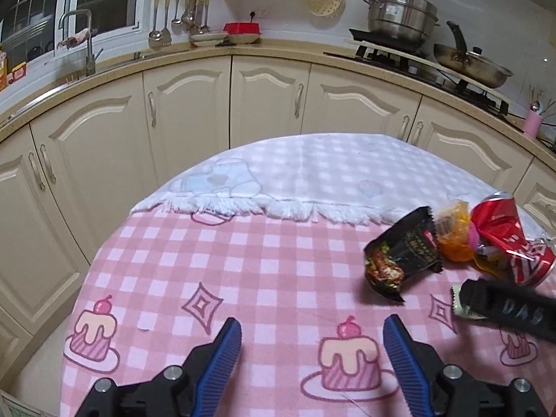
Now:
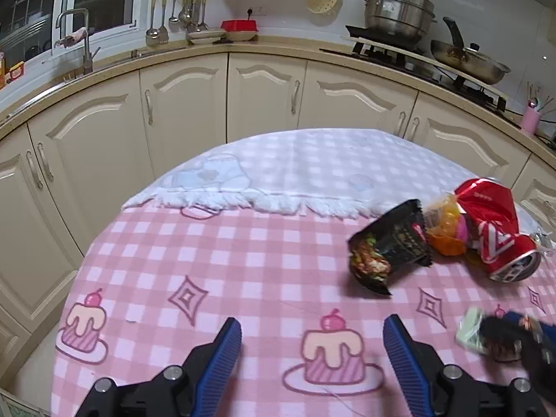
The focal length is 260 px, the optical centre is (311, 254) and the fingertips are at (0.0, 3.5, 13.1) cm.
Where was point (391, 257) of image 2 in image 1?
[404, 264]
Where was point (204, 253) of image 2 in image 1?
[217, 259]
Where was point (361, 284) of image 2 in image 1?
[375, 291]
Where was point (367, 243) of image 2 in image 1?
[381, 250]
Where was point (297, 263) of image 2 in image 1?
[312, 270]
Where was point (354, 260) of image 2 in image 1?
[369, 268]
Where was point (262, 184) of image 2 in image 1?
[273, 190]
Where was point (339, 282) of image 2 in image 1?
[353, 289]
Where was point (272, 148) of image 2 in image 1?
[281, 153]
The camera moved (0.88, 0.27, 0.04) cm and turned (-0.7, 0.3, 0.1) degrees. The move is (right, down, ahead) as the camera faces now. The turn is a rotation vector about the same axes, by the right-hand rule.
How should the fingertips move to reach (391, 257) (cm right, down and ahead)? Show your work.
Same point in image 1: (404, 264)
Lens distortion: too large to triangulate
Estimated depth ≈ 16.9 cm
Right of the camera ≈ 5.4 cm
Down from the camera ≈ 0.2 cm
From the fingertips = (right, down, depth) - fingertips = (5.4, 0.2, 16.9) - (0.0, 3.5, 13.1) = (5.4, -3.3, 3.8) cm
Between the fingers? no
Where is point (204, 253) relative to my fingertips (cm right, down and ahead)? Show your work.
Same point in image 1: (217, 259)
Lens distortion: too large to triangulate
Estimated depth ≈ 16.7 cm
Right of the camera ≈ -7.3 cm
Down from the camera ≈ -0.1 cm
From the fingertips = (right, down, depth) - fingertips = (-7.3, -0.1, 16.7) - (0.0, 3.5, 13.1) = (-7.3, -3.6, 3.6) cm
Between the fingers? no
